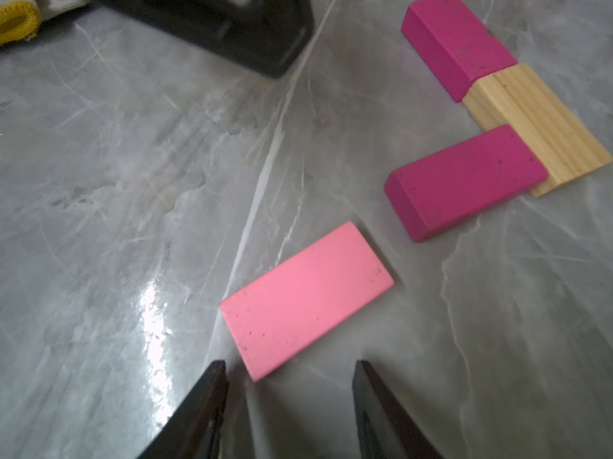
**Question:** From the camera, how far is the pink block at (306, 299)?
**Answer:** 9.5 cm.

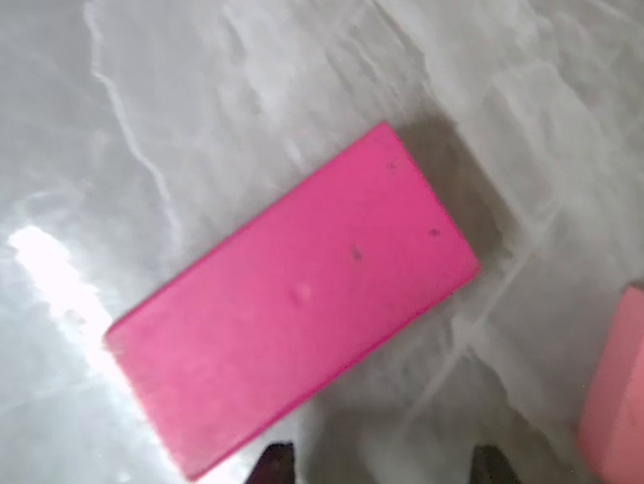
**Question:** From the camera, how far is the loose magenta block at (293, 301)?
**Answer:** 9.5 cm.

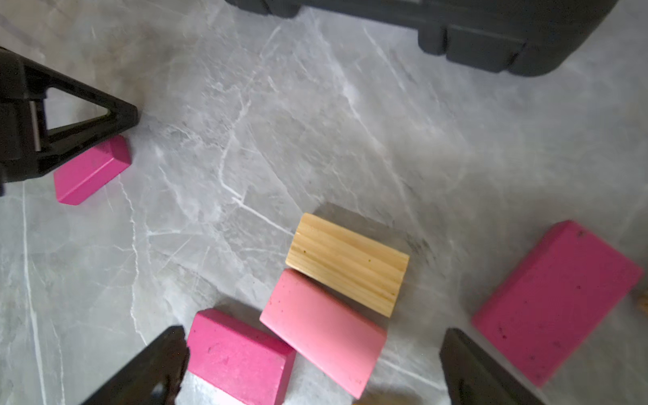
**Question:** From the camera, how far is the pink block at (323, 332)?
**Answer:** 14.1 cm.

